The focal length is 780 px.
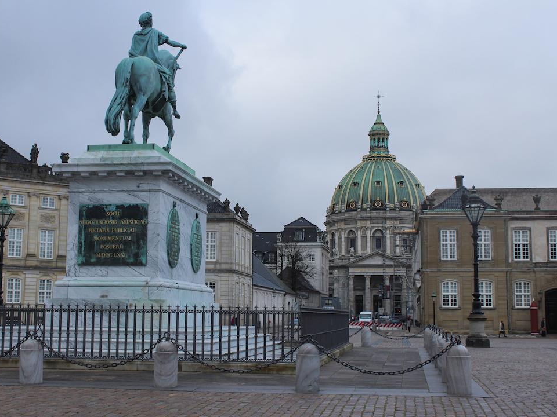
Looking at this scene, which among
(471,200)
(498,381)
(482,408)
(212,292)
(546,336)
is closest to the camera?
(482,408)

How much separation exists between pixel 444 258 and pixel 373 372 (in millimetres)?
47083

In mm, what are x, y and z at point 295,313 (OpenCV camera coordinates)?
(407, 2506, 18610)

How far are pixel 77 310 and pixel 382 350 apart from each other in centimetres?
1690

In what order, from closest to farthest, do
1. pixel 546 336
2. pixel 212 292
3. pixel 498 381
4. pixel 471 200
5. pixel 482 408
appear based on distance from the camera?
pixel 482 408 → pixel 498 381 → pixel 212 292 → pixel 471 200 → pixel 546 336

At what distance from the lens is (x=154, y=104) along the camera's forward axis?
65.7ft

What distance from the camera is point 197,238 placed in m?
20.5

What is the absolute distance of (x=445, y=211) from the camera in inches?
2365

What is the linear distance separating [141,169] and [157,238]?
1.64 metres

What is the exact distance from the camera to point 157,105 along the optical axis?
2009 cm

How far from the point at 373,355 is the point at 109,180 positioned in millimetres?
12546

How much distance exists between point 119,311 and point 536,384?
875 cm

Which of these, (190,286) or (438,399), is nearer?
(438,399)

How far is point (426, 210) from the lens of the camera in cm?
6110

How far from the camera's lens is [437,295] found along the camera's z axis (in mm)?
60165

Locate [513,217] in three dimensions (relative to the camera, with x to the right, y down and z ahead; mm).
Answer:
(18041, 692, 60139)

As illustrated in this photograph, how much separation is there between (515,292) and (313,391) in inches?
1944

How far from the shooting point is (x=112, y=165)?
18.0 metres

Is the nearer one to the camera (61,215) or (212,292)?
(212,292)

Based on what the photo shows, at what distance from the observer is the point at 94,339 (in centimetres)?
1731

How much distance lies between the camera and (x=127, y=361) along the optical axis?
1572 cm

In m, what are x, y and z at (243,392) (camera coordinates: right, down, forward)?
(-0.61, 3.19, 13.52)

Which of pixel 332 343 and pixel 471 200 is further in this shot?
pixel 471 200
